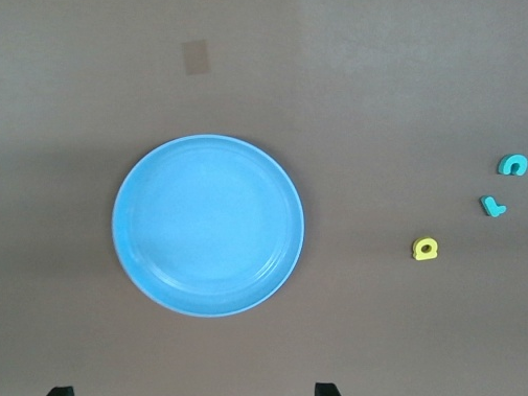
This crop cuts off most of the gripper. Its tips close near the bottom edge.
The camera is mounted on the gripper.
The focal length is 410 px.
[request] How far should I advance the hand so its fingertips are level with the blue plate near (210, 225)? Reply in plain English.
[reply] About 28.0 cm.
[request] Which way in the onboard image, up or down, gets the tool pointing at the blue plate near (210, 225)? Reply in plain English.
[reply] The gripper should go up.
